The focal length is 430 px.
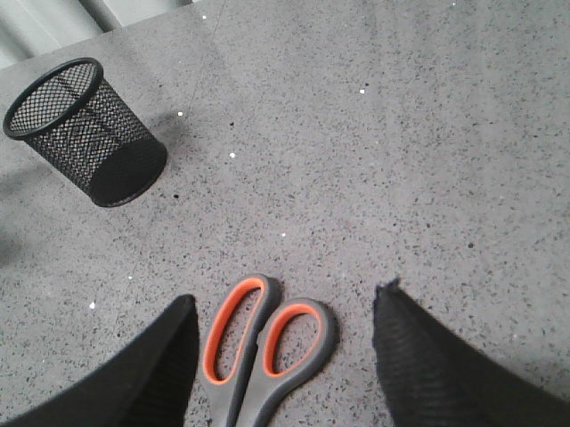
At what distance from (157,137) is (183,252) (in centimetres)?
15.4

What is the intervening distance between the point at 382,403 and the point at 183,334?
15.4 cm

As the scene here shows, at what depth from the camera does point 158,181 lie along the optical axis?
385 millimetres

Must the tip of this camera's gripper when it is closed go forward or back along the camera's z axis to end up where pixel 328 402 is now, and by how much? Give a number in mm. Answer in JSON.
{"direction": "forward", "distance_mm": 106}

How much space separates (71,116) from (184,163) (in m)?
0.094

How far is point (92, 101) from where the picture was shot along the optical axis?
35.7 centimetres

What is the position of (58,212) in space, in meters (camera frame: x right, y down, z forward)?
(-0.215, 0.007, 0.411)

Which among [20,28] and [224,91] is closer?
[224,91]

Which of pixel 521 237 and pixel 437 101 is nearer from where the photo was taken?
pixel 521 237

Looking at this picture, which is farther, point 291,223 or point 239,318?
point 291,223

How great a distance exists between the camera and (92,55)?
0.608 meters

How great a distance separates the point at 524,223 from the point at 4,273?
40.6 centimetres

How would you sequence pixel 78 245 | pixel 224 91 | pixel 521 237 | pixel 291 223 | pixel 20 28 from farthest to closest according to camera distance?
pixel 20 28 > pixel 224 91 > pixel 78 245 > pixel 291 223 > pixel 521 237

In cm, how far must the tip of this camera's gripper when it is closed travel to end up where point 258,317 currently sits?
14.2

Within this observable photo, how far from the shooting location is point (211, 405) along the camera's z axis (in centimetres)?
23.5

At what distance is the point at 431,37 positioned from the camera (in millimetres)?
367

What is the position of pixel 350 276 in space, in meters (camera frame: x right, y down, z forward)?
(0.037, 0.043, 0.261)

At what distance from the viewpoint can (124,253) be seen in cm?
34.4

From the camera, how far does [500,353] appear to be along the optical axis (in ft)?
0.682

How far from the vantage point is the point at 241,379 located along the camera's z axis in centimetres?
23.7

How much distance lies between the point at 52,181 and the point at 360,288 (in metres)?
0.351

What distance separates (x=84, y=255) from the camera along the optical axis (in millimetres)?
360

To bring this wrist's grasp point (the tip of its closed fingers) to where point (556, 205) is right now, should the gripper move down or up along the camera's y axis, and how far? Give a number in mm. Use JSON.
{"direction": "up", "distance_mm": 31}

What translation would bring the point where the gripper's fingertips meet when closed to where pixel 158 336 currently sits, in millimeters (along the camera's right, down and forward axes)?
(-27, -5, -29)

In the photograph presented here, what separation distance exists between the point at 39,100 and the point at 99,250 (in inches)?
5.69

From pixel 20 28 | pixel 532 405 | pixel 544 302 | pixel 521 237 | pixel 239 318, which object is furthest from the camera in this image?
pixel 20 28

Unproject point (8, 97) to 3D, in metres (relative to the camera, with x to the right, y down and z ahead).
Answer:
(-0.398, -0.152, 0.626)
